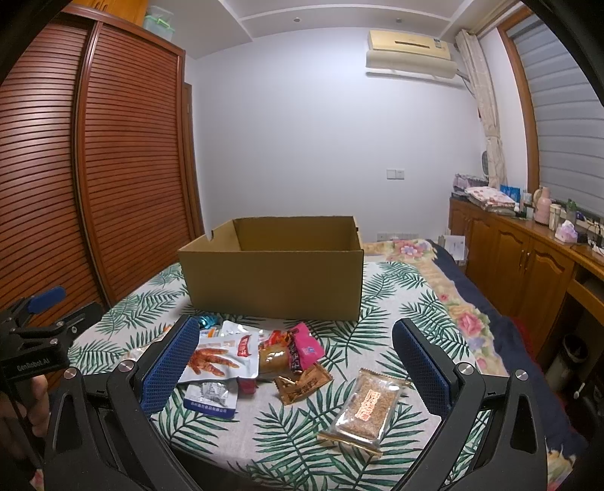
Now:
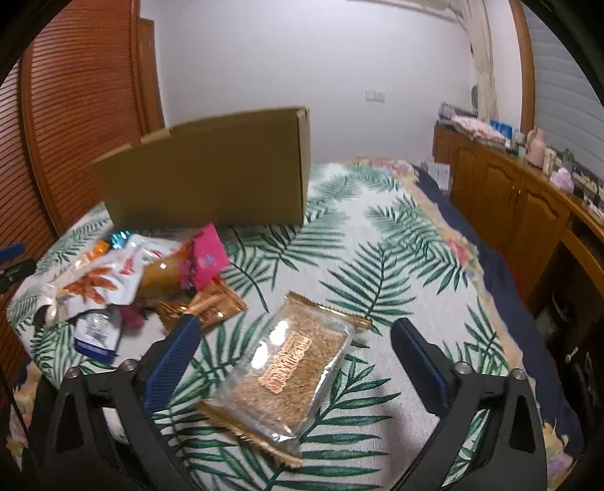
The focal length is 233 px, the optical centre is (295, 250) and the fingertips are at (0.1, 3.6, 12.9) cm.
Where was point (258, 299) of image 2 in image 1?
[339, 373]
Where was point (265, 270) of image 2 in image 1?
[339, 354]
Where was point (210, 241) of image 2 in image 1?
[306, 337]
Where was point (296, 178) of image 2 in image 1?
[358, 291]
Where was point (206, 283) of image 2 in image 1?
[310, 365]
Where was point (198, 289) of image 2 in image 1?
[304, 368]
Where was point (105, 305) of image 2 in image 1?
[227, 377]
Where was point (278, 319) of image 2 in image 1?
[358, 384]
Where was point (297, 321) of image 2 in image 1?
[370, 384]
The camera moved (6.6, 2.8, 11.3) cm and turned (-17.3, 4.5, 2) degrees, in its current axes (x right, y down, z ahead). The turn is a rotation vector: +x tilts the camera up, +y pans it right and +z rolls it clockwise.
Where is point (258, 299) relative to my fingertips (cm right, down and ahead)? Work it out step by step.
Same point in image 1: (339, 373)
Lens distortion: too large to triangulate
Estimated depth ≈ 18.4 cm
Right of the camera = (x - centre x) × depth / focal length = (258 - 295) × 18.4 / 233 = -2.9 cm
Down from the camera = (y - centre y) × depth / focal length = (299 - 250) × 18.4 / 233 = 3.9 cm
Offset = (right, down, depth) - fingertips = (-2.9, 3.9, 18.4) - (0.1, 3.6, 12.9) = (-3.0, 0.3, 5.5) cm
Is that point where the fingertips would close? no
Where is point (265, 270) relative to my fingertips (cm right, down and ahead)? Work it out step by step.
Same point in image 1: (339, 354)
Lens distortion: too large to triangulate
Estimated depth ≈ 21.2 cm
Right of the camera = (x - centre x) × depth / focal length = (265 - 295) × 21.2 / 233 = -2.7 cm
Down from the camera = (y - centre y) × depth / focal length = (270 - 250) × 21.2 / 233 = 1.8 cm
Offset = (right, down, depth) - fingertips = (-2.7, 1.8, 21.2) - (0.1, 3.6, 12.9) = (-2.8, -1.8, 8.3) cm
Is that point where the fingertips would close? no
